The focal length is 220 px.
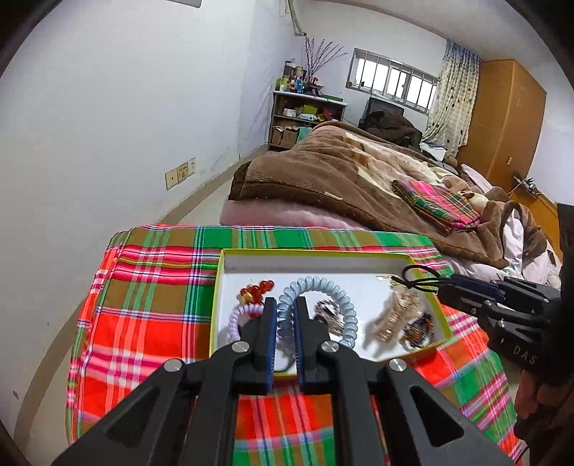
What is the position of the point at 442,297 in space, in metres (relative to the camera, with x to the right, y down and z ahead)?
(0.129, 0.041, 0.142)

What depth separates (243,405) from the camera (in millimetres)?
159

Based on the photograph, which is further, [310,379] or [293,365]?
[293,365]

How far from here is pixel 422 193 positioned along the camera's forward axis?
69.0 cm

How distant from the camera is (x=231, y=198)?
46.2 centimetres

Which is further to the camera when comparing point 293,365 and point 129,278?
point 129,278

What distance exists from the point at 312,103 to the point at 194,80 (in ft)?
4.894

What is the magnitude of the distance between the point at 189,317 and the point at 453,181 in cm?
134.9

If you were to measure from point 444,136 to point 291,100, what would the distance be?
1.801 m

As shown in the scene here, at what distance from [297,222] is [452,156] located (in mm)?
2502

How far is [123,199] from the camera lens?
703 mm

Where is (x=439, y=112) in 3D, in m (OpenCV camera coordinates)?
(1.709, -1.474, 1.617)

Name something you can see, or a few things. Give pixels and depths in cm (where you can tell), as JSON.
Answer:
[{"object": "pale blue spiral hair tie", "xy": [341, 298]}, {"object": "brown blanket", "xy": [341, 179], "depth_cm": 52.0}, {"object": "yellow-rimmed box", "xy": [323, 253], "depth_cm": 28.6}]

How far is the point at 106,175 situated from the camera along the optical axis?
576mm

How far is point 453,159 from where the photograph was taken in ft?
5.692

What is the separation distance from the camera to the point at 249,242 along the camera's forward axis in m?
0.324

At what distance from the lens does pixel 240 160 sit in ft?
5.487

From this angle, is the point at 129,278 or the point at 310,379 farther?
the point at 129,278
